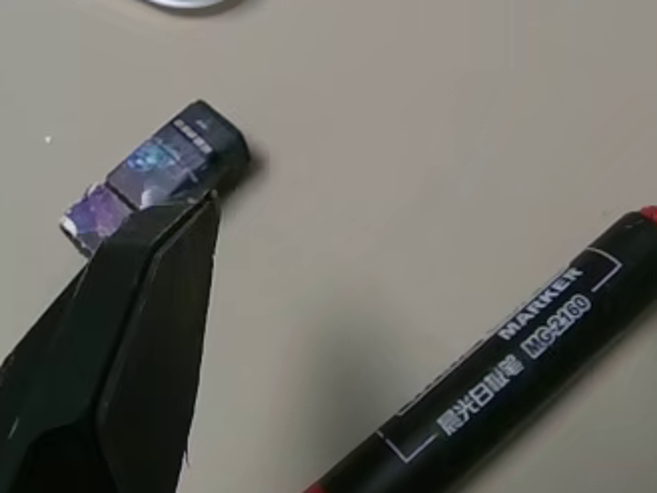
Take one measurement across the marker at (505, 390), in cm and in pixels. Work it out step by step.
Actual size ≈ 1.7 cm
Opposite edges: (472, 351), (529, 418)
Size in the image = √((529 - 472)² + (418 - 351)²) = 88 px
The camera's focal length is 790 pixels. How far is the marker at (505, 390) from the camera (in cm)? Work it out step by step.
Distance from the camera = focal length · actual size / size in the image = 790 · 1.7 / 88 = 15.3 cm
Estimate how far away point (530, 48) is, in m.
0.206
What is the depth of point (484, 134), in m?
0.195
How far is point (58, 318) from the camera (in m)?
0.087
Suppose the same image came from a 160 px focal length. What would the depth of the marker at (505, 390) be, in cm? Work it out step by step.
Distance from the camera = focal length · actual size / size in the image = 160 · 1.7 / 88 = 3.1 cm
